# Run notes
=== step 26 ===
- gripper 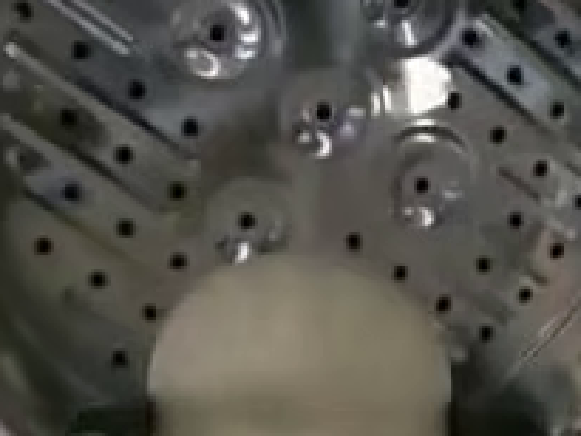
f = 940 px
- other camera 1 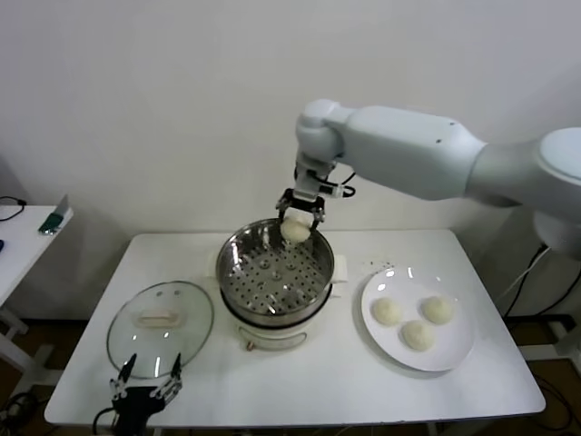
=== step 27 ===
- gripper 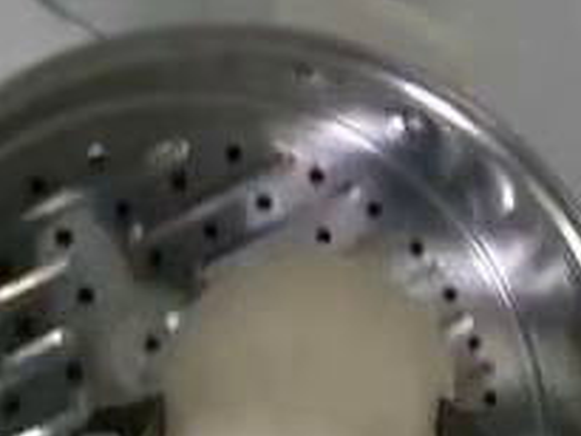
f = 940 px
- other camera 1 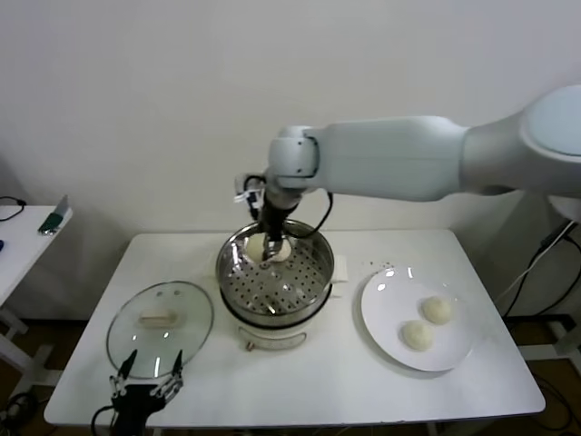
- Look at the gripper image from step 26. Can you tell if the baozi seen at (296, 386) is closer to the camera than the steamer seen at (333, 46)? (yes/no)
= Yes
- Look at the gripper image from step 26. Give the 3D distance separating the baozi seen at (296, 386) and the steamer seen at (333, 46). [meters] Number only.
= 0.167
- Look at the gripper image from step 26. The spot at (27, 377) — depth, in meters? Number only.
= 0.315
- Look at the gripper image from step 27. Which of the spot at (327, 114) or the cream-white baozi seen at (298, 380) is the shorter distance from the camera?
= cream-white baozi seen at (298, 380)
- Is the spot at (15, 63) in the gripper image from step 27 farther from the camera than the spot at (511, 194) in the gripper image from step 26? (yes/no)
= Yes
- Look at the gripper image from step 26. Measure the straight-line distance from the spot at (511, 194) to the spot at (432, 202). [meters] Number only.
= 0.034
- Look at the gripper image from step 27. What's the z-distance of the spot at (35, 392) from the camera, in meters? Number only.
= 0.336
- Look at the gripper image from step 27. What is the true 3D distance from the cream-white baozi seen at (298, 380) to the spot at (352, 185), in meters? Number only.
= 0.158
